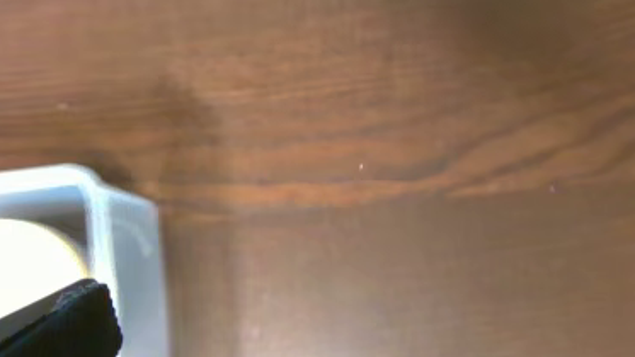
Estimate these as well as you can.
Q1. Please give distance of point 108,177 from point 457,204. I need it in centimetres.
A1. about 23.7 cm

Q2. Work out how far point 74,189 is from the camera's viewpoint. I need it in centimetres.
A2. about 29.7 cm

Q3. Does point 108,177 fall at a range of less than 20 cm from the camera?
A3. no

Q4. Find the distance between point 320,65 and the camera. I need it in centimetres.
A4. about 37.9 cm

